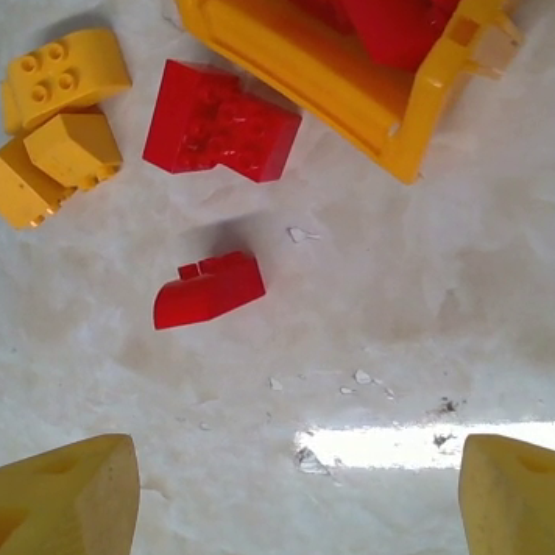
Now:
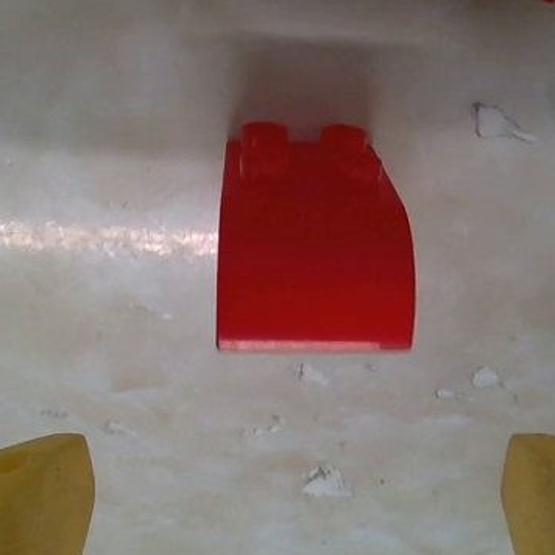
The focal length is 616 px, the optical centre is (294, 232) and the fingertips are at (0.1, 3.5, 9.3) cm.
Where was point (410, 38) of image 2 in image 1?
[253, 209]
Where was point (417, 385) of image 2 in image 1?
[328, 386]
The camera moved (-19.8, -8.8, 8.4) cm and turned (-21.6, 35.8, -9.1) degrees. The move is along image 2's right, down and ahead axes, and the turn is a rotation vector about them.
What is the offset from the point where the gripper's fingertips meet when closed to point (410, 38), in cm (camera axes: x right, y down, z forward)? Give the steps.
In image 1: (253, 209)
Lens distortion: small
Without the rotation = (253, 209) rotated by (21.6, -35.8, 9.1) degrees = (-223, -146)
Shift in x = -223 − 410 = -633 px
Pixels from centre = -223 − 294 = -517 px
Depth = (focal length × move right − pixels from centre × move ahead) / shift = (616 × (-19.8) − (-517) × 8.4) / (-633) = (-12196.8 − (-4342.8)) / (-633) = -7854 / (-633) = 12.4 cm
Right of the camera = (x − centre x) × depth / focal length = (410 − 294) × 12.4 / 616 = 2.3 cm
Down from the camera = (y − centre y) × depth / focal length = (38 − 232) × 12.4 / 616 = -3.9 cm
Offset = (right, down, depth) − fingertips = (2.3, -3.9, 12.4) − (0.1, 3.5, 9.3) = (2.2, -7.4, 3.1) cm
Would the fingertips close on that exact spot? no
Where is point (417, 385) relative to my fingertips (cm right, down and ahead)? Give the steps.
In image 1: (328, 386)
Lens distortion: small
Without the rotation = (328, 386) rotated by (21.6, -35.8, 9.1) degrees = (-110, 118)
Shift in x = -110 − 417 = -527 px
Pixels from centre = -110 − 294 = -404 px
Depth = (focal length × move right − pixels from centre × move ahead) / shift = (616 × (-19.8) − (-404) × 8.4) / (-527) = (-12196.8 − (-3393.6)) / (-527) = -8803.2 / (-527) = 16.7 cm
Right of the camera = (x − centre x) × depth / focal length = (417 − 294) × 16.7 / 616 = 3.3 cm
Down from the camera = (y − centre y) × depth / focal length = (385 − 232) × 16.7 / 616 = 4.1 cm
Offset = (right, down, depth) − fingertips = (3.3, 4.1, 16.7) − (0.1, 3.5, 9.3) = (3.2, 0.6, 7.4) cm
Would the fingertips close on that exact spot? no
